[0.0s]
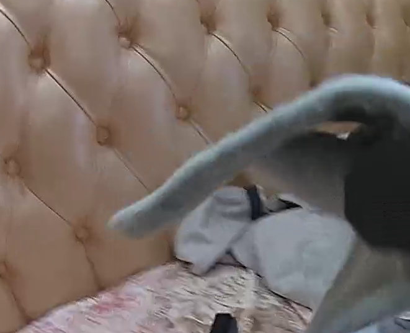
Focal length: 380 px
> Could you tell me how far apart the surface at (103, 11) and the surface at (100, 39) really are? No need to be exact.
4cm
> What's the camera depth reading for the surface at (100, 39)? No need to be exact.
54cm
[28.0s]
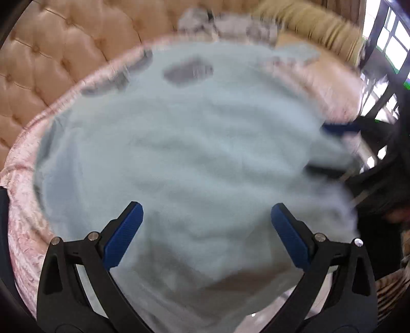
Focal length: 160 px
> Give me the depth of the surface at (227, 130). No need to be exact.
17cm
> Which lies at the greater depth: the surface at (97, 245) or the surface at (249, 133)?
the surface at (249, 133)
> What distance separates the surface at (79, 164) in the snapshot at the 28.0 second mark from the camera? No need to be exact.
16cm
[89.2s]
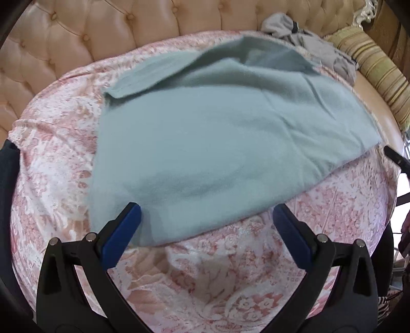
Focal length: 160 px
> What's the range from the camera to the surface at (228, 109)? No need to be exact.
15cm
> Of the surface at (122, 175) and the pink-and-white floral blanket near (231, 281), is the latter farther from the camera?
no
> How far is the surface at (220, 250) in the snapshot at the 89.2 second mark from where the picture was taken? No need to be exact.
11cm
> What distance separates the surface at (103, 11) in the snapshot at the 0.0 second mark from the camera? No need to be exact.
53cm
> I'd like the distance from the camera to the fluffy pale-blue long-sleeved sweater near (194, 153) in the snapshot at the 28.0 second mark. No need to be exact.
16cm
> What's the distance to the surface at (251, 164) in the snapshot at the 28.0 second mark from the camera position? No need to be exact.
15cm
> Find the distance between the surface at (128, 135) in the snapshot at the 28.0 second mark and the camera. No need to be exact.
17cm
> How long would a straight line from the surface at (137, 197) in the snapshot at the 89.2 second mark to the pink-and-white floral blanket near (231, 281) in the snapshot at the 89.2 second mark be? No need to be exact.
10cm
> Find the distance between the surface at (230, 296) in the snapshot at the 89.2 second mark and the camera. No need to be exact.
9cm
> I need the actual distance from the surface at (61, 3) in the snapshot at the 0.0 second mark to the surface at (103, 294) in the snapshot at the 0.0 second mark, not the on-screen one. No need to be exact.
45cm
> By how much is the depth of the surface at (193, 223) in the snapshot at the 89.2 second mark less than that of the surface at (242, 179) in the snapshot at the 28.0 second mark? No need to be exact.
3cm
